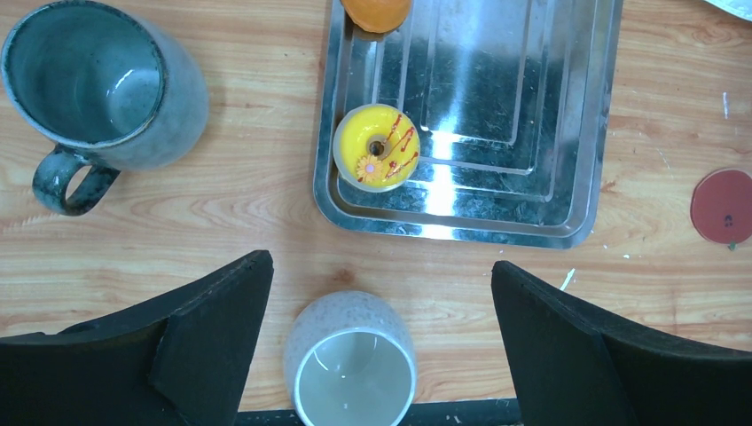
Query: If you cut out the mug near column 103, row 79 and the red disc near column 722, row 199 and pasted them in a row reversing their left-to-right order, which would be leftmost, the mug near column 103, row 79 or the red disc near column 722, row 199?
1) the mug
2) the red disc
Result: 2
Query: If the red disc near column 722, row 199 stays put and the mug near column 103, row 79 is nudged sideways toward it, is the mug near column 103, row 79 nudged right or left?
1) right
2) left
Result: 1
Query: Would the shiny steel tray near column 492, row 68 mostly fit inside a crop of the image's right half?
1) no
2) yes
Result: 2
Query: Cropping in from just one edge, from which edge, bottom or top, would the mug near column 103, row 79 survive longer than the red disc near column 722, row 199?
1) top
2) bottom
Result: 2
